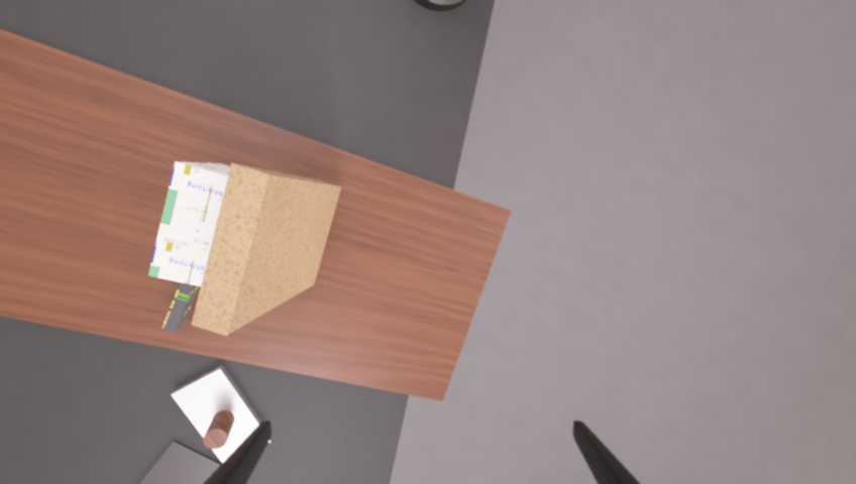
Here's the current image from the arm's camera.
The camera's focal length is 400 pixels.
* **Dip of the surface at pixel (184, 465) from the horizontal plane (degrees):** 0°
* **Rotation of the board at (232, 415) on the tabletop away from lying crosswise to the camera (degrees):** 65°
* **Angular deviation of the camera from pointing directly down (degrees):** 17°
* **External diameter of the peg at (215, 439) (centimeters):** 2.3 centimeters
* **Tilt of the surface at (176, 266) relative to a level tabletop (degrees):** 0°
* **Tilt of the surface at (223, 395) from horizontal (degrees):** 0°
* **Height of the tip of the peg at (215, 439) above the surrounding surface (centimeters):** 3.4 centimeters
